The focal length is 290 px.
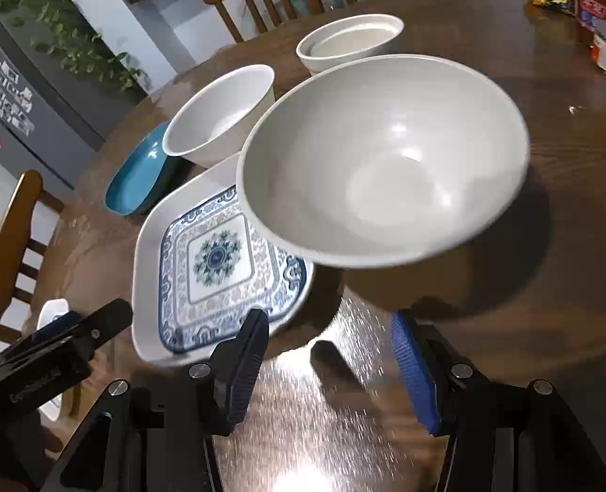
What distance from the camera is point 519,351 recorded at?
9.8 centimetres

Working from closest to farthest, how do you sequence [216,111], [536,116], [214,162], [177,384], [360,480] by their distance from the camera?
[177,384], [360,480], [536,116], [214,162], [216,111]

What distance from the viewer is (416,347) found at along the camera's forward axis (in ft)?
0.282

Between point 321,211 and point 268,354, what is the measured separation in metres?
0.083

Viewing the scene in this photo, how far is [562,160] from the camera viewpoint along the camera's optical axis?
123 millimetres

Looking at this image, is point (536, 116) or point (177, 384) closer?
point (177, 384)

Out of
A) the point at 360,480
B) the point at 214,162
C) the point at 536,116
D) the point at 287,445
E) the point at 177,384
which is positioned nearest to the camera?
the point at 177,384

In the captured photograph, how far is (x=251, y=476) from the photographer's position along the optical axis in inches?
4.66

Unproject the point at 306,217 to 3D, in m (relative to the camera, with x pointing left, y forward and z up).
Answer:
(-0.002, 0.146, 0.014)

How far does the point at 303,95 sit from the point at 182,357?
7.07 inches

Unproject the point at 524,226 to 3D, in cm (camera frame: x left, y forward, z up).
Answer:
(-11.7, 12.1, 1.0)

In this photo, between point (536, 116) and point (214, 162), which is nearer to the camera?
point (536, 116)

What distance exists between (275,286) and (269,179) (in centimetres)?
6.0

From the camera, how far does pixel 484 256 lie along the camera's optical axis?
125 millimetres

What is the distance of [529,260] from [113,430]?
7.02 inches

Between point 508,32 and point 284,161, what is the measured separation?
1.030ft

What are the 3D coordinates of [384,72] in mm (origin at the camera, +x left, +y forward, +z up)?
(-48, 147, 105)

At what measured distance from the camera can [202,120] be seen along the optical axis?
0.257 meters

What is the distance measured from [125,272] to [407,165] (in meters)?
0.258

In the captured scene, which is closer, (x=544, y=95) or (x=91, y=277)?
(x=544, y=95)

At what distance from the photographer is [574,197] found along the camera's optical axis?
112 mm

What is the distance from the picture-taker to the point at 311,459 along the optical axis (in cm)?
11.4

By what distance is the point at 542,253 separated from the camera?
111 millimetres
